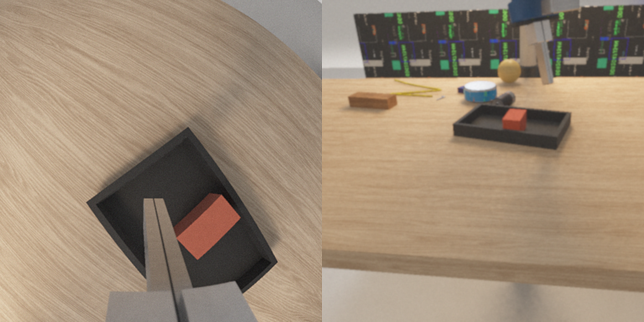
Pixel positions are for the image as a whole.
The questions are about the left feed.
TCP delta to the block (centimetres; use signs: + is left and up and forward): [-6, -4, +4]
